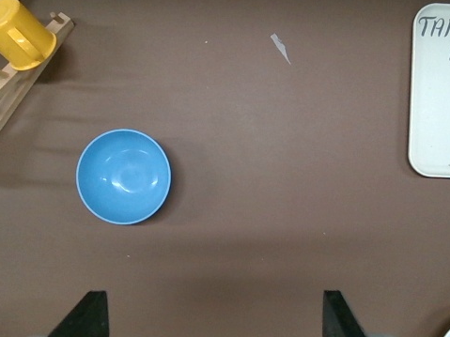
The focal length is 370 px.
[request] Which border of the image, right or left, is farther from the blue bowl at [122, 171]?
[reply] Right
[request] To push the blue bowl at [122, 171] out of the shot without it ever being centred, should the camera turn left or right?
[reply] Right
